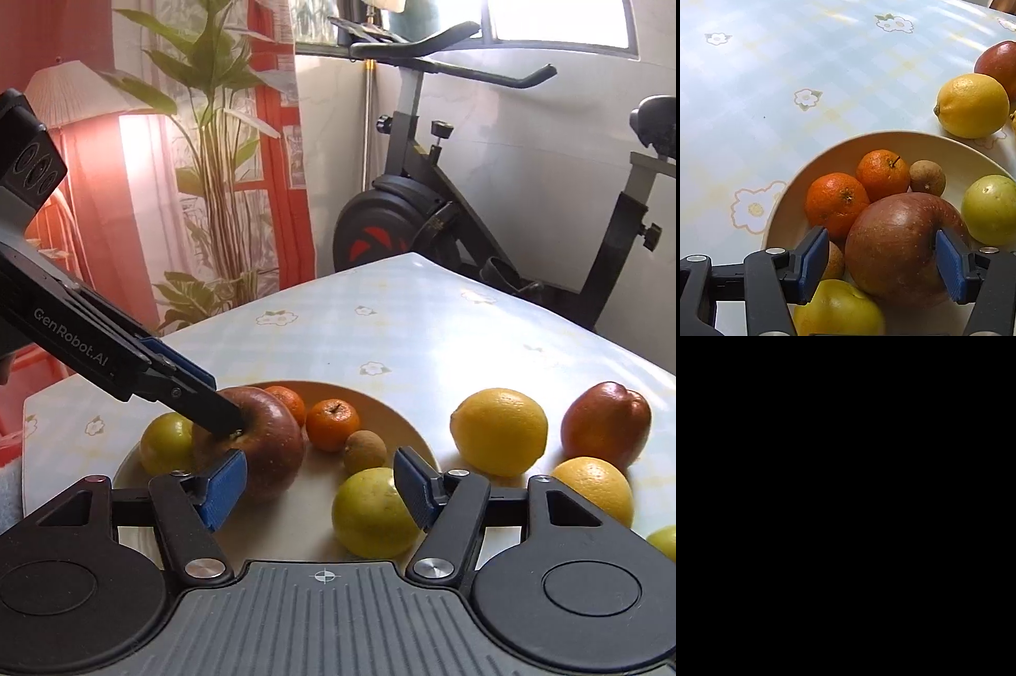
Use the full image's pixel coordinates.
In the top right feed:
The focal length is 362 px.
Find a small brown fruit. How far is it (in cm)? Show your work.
Pixel: (927, 178)
Endpoints: (909, 174), (946, 180)
Size in the image = sqrt((946 - 909)^2 + (180 - 174)^2) = 37 px
Physical size: about 2.6 cm
Distance = focal length * physical size / size in the image = 362 * 2.6 / 37 = 25.4 cm
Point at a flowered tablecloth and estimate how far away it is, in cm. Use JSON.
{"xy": [718, 94], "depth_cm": 26.8}
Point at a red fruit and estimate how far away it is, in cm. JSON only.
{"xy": [1006, 63], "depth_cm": 32.2}
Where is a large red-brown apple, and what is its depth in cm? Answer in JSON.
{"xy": [898, 248], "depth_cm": 14.6}
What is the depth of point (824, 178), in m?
0.21
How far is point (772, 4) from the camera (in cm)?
36.3
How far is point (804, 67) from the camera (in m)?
0.31
